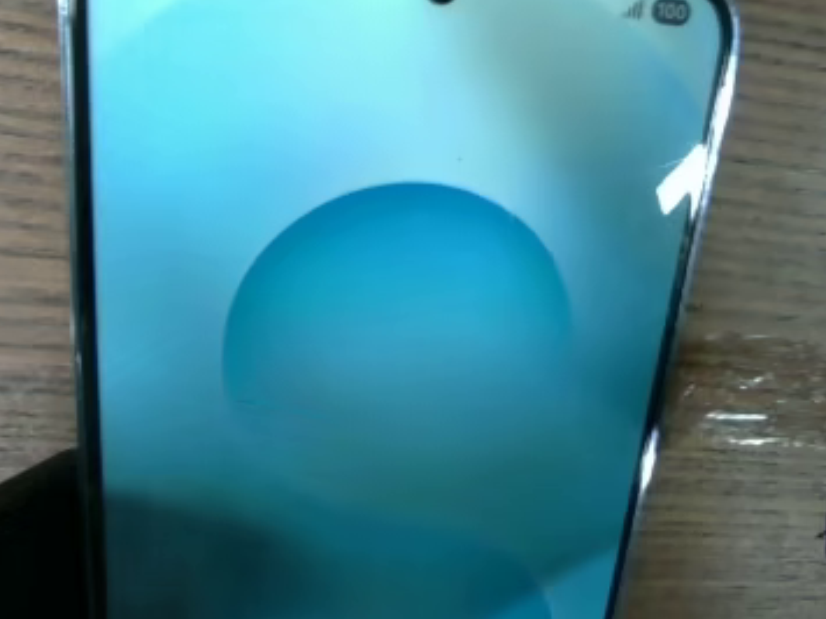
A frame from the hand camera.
the phone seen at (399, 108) relative to gripper: Left by 7 millimeters; up by 49 millimeters; forward by 3 millimeters.
